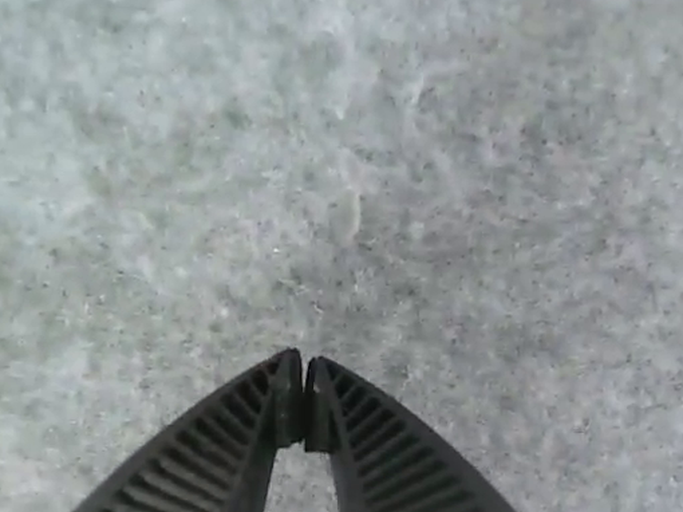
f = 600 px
From the lens, the spot at [30, 464] is about 15 cm away.
Measured from the camera, the spot at [59, 384] is 15 cm away.
Between the spot at [110, 508] and the spot at [146, 248], the one lying at greater depth is the spot at [146, 248].
The range from the camera to the spot at [233, 91] is 15 cm.
Of the spot at [359, 422] and the spot at [186, 71], the one sitting further away is the spot at [186, 71].
The distance from the spot at [359, 422] to the spot at [30, 464] is 9 cm.
